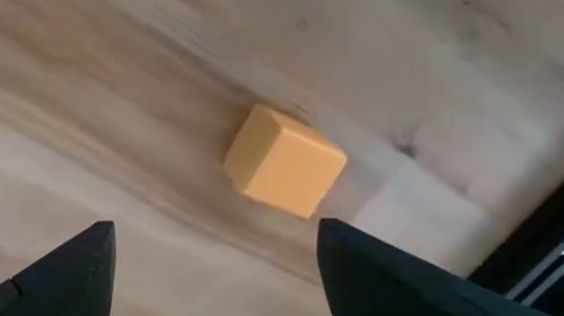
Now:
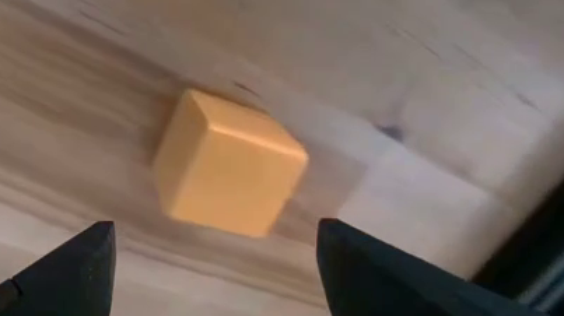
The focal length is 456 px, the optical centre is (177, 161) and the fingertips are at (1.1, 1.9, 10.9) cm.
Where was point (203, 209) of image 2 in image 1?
[269, 190]
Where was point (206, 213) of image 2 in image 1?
[271, 193]
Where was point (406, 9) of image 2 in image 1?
[425, 57]
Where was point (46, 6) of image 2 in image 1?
[170, 35]
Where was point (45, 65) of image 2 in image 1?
[159, 77]
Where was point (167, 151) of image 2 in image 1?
[236, 149]
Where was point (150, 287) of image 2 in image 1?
[204, 260]
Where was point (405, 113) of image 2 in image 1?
[418, 137]
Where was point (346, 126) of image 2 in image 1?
[372, 143]
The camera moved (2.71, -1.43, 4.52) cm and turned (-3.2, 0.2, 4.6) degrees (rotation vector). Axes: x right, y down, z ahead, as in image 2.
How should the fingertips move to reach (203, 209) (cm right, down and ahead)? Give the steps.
In image 1: (269, 190)
Lens distortion: small
Without the rotation = (269, 190) rotated by (3.2, -0.2, -4.6) degrees = (268, 157)
Disparity in x = 268 - 203 = 65 px
Pixels from centre = 268 - 177 = 91 px
Depth = (focal length × move right - pixels from centre × move ahead) / disparity = (456 × 2.71 - 91 × 4.52) / 65 = (1235.76 - 411.32) / 65 = 824.44 / 65 = 12.7 cm
Right of the camera = (x - centre x) × depth / focal length = (203 - 177) × 12.7 / 456 = 0.7 cm
Down from the camera = (y - centre y) × depth / focal length = (209 - 161) × 12.7 / 456 = 1.3 cm
From the fingertips = (right, down, depth) - fingertips = (0.7, 1.3, 12.7) - (1.1, 1.9, 10.9) = (-0.4, -0.6, 1.8) cm
Between the fingers? no
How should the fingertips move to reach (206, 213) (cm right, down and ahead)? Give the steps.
In image 1: (271, 193)
Lens distortion: small
Without the rotation = (271, 193) rotated by (3.2, -0.2, -4.6) degrees = (270, 160)
Disparity in x = 270 - 206 = 64 px
Pixels from centre = 270 - 177 = 93 px
Depth = (focal length × move right - pixels from centre × move ahead) / disparity = (456 × 2.71 - 93 × 4.52) / 64 = (1235.76 - 420.36) / 64 = 815.4 / 64 = 12.7 cm
Right of the camera = (x - centre x) × depth / focal length = (206 - 177) × 12.7 / 456 = 0.8 cm
Down from the camera = (y - centre y) × depth / focal length = (213 - 161) × 12.7 / 456 = 1.4 cm
From the fingertips = (right, down, depth) - fingertips = (0.8, 1.4, 12.7) - (1.1, 1.9, 10.9) = (-0.3, -0.5, 1.8) cm
Between the fingers? no
